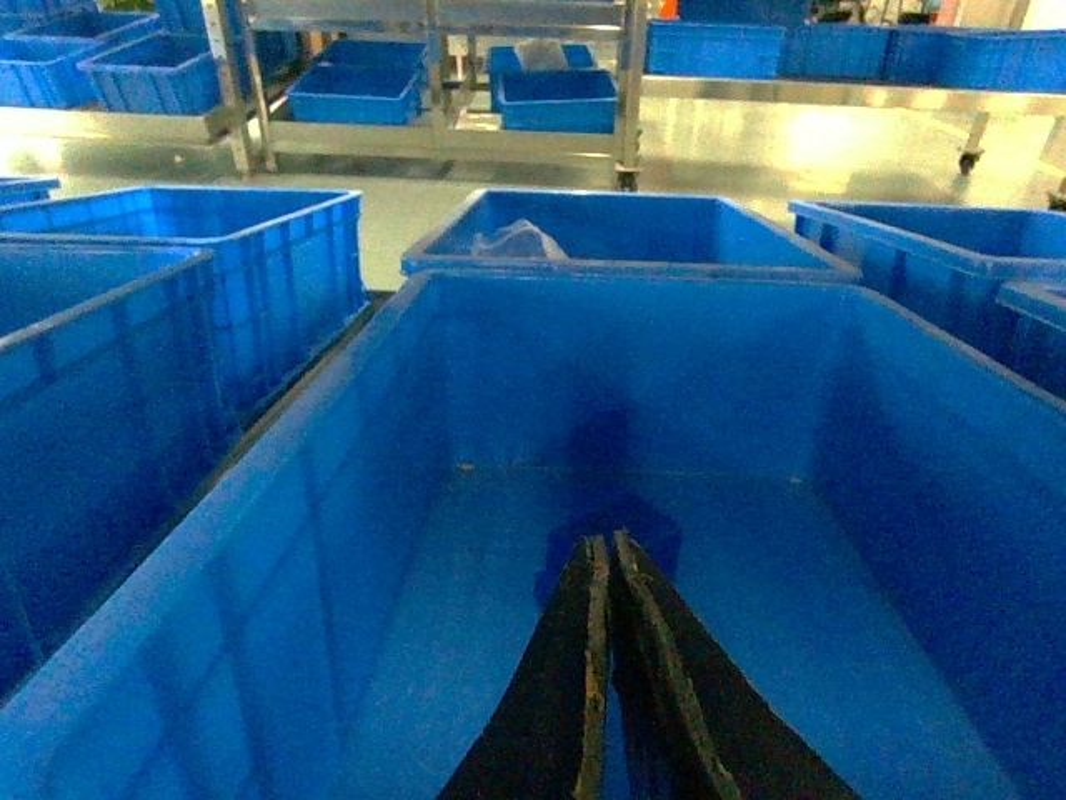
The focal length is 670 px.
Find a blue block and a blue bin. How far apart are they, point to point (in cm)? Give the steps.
Blue block: pixel (708, 237), depth ≈ 92.0 cm
Blue bin: pixel (290, 290), depth ≈ 71.5 cm
Difference across the image ≈ 50.8 cm
Depth difference = 92.0 − 71.5 = 20.5 cm
Total distance = √(difference across the image² + depth difference²) = √(50.8² + 20.5²) = 54.8 cm
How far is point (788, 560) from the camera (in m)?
0.446
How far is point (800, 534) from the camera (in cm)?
46.9
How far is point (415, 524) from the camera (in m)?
0.426
